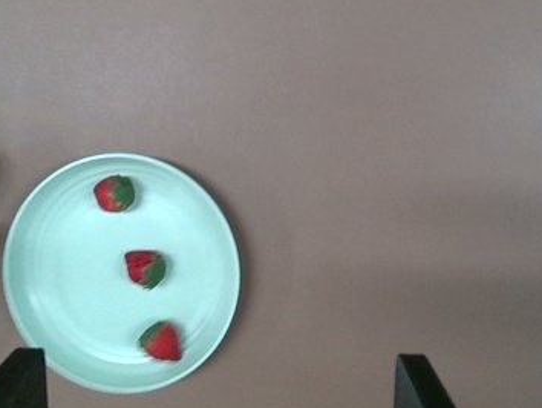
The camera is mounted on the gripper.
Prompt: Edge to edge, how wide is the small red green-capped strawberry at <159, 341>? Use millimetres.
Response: 32

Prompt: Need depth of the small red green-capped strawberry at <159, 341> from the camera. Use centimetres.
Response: 48.8

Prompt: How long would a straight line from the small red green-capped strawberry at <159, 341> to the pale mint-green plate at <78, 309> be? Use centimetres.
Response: 8.1

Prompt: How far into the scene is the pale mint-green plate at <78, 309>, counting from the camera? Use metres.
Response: 0.513

